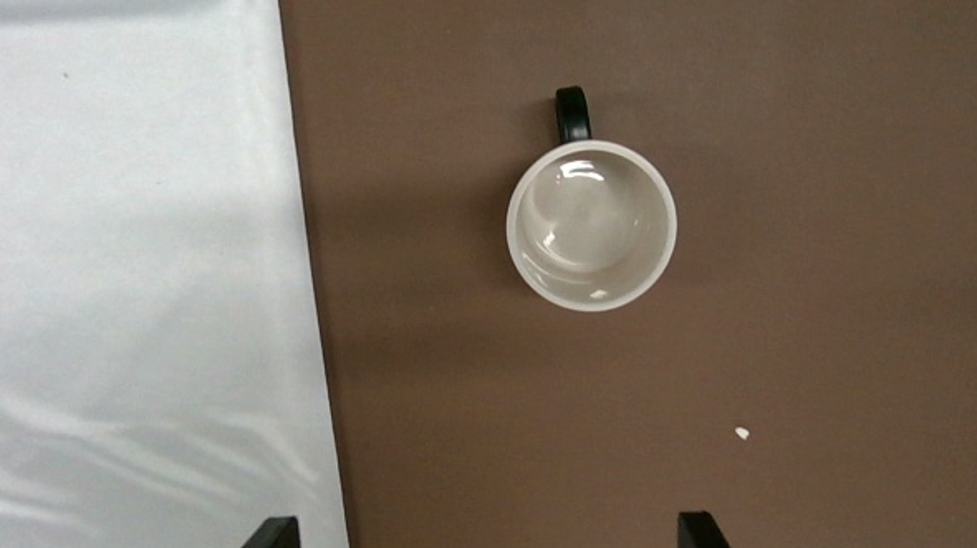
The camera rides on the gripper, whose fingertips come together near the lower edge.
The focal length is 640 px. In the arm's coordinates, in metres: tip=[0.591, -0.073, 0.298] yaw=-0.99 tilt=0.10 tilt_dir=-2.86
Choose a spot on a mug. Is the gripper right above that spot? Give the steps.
Mug: at (590, 212)
Going straight down, the gripper lands at: (527, 284)
Offset right in the picture ≈ 0.044 m
Offset up in the picture ≈ 0.051 m
Picture right, in the arm's axes = (cos(yaw), sin(yaw)) = (cos(-0.99), sin(-0.99)) = (0.549, -0.836)
Picture up, in the arm's axes = (-sin(yaw), cos(yaw)) = (0.836, 0.549)
Move = offset right × picture right + offset up × picture up = 0.044 × (0.549, -0.836) + 0.051 × (0.836, 0.549) = (0.067, -0.009) m
Goal = tip + move = (0.591, -0.073) + (0.067, -0.009) = (0.658, -0.082) m
Length of the move = √(0.067² + (-0.009)²) = 0.068 m
Lined up (within 0.02 m)? 0.068 ≥ 0.02, so no
